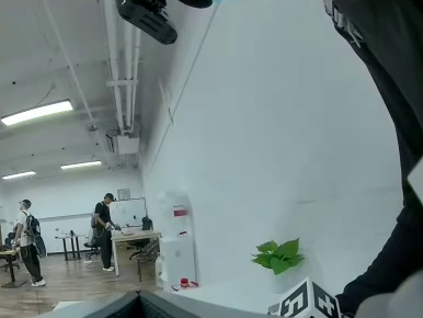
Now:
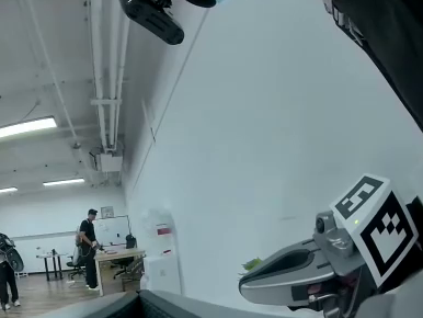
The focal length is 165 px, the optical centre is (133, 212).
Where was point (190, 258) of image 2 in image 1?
[205, 239]
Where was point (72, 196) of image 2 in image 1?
[90, 179]
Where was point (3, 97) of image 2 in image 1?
[18, 82]
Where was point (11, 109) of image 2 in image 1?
[26, 94]
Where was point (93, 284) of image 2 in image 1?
[108, 265]
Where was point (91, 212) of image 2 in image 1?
[108, 195]
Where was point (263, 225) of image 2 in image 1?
[279, 208]
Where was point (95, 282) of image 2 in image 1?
[111, 263]
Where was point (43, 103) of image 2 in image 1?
[58, 87]
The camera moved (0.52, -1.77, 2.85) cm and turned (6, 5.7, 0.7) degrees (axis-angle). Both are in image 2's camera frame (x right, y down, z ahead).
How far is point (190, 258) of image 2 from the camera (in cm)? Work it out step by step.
In image 1: (205, 239)
Lens distortion: small
Corrected for the turn = (205, 239) rotated by (-6, -5.7, -0.7) degrees = (188, 255)
Shift in y = 255 − 258 = -3 px, too small to triangulate
Depth ≈ 128.8 cm
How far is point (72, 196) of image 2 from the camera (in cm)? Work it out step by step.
In image 1: (90, 179)
Lens distortion: small
Corrected for the turn = (90, 179) rotated by (-6, -5.7, -0.7) degrees = (72, 197)
Shift in y = 197 − 196 = 1 px, too small to triangulate
Depth ≈ 479.8 cm
